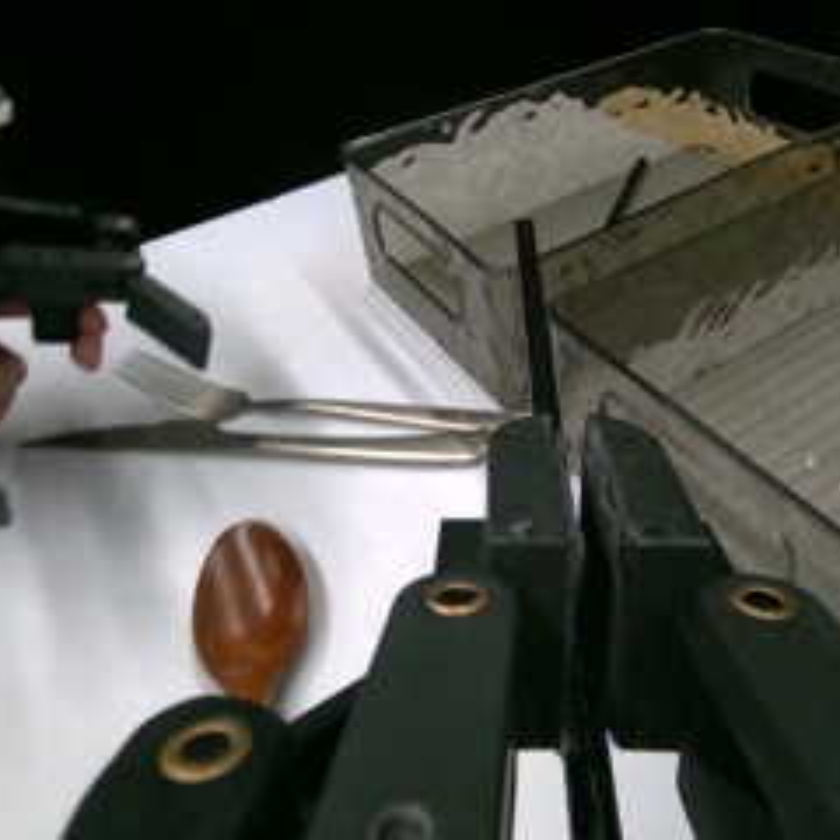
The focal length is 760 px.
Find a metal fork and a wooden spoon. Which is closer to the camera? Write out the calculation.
Metal fork: pixel (176, 390), depth ≈ 37.4 cm
Wooden spoon: pixel (250, 607), depth ≈ 25.7 cm
Depths: 25.7 < 37.4
Closer to the camera: wooden spoon
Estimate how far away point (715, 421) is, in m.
0.322
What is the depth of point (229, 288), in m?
0.449
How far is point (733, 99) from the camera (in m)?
0.480
